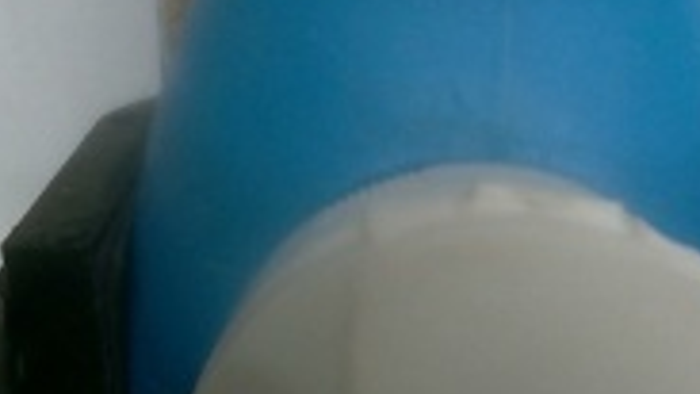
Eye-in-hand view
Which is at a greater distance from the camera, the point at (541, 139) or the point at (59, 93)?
The point at (59, 93), by depth.
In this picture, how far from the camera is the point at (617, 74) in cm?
It's about 7.3 cm away.
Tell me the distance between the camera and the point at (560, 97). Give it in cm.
Approximately 7.1 cm.
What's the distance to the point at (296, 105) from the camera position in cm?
About 7.2 cm.
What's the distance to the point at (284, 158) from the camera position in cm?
Roughly 7.1 cm from the viewpoint.
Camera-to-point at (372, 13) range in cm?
About 7.2 cm.
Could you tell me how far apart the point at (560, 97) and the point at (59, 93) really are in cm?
It comes to 27.8 cm.
